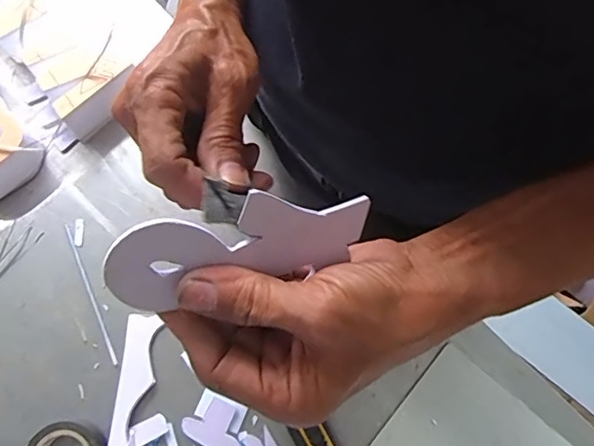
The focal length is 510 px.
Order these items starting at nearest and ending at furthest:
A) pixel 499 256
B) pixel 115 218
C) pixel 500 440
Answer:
pixel 499 256 < pixel 500 440 < pixel 115 218

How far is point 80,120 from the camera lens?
467 millimetres

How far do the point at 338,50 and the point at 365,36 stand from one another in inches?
0.63

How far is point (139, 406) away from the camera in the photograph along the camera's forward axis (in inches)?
16.36

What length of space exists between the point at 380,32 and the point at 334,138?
0.210 feet

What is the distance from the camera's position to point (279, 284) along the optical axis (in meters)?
0.219

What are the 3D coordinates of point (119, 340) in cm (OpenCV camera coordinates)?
(-15.2, 10.0, 43.5)

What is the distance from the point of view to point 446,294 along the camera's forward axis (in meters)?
0.229

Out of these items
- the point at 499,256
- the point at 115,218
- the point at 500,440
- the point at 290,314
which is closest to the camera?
the point at 290,314

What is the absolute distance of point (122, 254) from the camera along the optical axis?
20.9cm

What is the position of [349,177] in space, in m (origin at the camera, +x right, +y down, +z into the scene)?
(0.033, -0.029, 0.318)

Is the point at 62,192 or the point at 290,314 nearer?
the point at 290,314

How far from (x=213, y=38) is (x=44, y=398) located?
329 millimetres

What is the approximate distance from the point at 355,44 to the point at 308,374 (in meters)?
0.174

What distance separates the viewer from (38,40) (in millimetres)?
478

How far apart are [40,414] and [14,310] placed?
0.298 ft

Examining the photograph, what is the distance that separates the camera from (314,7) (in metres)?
0.269

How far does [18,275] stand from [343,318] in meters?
0.359

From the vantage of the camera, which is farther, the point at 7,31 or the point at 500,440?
the point at 7,31

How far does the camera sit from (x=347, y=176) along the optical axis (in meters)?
0.319

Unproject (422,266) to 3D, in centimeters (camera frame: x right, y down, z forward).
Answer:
(5.9, 2.0, 23.8)

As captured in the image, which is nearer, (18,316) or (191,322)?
(191,322)

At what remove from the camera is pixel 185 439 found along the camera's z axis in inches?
16.22
